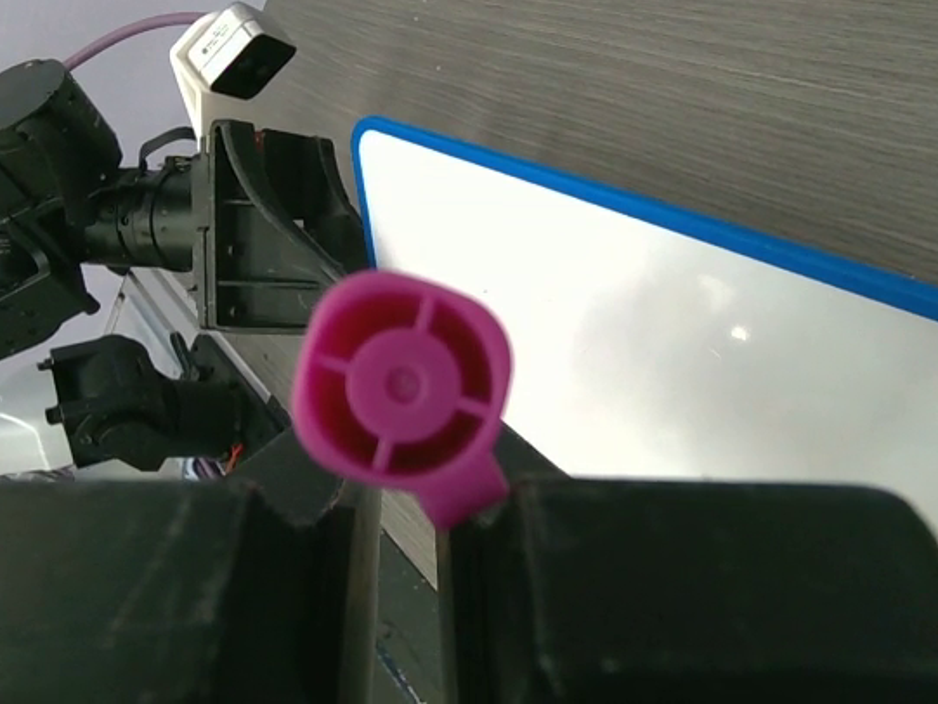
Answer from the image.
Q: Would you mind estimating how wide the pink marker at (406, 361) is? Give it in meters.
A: The pink marker at (406, 361) measures 0.019 m across.
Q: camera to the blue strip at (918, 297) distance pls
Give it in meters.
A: The blue strip at (918, 297) is at a depth of 0.151 m.
